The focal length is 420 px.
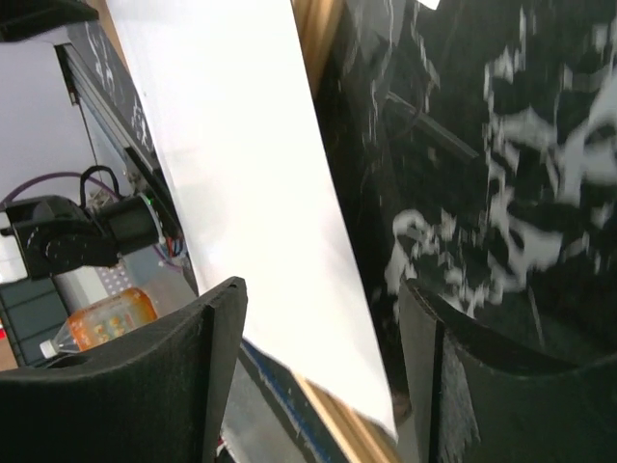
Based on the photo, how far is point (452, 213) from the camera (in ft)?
0.51

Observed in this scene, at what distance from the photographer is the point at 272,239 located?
0.27 meters

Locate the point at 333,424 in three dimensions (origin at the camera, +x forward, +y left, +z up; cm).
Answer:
(28.1, -1.7, -13.1)

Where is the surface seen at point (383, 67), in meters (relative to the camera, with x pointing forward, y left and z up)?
(0.156, -0.028, 0.062)

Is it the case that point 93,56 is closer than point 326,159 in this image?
No

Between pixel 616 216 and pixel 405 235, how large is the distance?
0.278 ft

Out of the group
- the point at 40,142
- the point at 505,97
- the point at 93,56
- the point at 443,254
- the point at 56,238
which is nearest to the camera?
the point at 505,97

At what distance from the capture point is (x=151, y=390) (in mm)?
73

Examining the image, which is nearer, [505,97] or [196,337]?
[196,337]

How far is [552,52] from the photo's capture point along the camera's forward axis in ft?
0.35

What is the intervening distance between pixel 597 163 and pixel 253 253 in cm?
23.5

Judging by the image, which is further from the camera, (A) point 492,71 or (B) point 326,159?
(B) point 326,159

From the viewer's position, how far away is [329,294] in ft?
0.76

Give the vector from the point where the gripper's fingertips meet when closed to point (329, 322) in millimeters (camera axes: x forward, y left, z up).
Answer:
(92, -8, -34)

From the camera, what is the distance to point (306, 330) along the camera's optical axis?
0.27 meters

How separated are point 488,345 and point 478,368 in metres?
0.02

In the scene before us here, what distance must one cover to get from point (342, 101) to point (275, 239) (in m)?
0.11

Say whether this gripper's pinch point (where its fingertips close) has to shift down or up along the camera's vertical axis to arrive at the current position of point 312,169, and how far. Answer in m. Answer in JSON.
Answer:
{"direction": "up", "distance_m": 0.049}

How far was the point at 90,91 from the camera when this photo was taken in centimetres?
61.6

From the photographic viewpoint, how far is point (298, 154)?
0.678 feet

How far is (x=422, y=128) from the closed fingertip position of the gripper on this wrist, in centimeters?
6.8

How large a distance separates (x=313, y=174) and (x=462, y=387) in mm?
145

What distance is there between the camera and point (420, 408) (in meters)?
0.10

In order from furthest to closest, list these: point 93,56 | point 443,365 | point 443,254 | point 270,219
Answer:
1. point 93,56
2. point 270,219
3. point 443,254
4. point 443,365

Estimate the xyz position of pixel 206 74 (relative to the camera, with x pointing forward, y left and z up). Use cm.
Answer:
(26.9, 6.3, 9.8)

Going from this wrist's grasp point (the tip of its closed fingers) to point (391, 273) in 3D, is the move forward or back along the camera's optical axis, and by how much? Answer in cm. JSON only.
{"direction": "forward", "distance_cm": 4.9}

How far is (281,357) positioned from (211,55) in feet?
0.70
